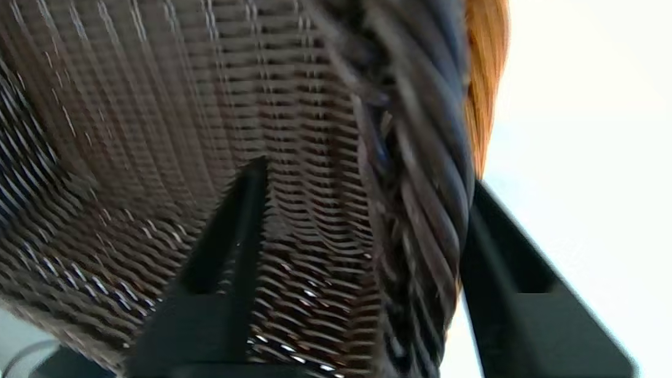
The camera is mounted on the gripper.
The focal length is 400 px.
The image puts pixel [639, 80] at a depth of 0.23 m.
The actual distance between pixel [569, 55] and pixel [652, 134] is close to 0.07 m.
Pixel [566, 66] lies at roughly 0.23 m from the camera.
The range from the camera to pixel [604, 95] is 0.23 m.
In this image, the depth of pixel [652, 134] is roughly 0.24 m.
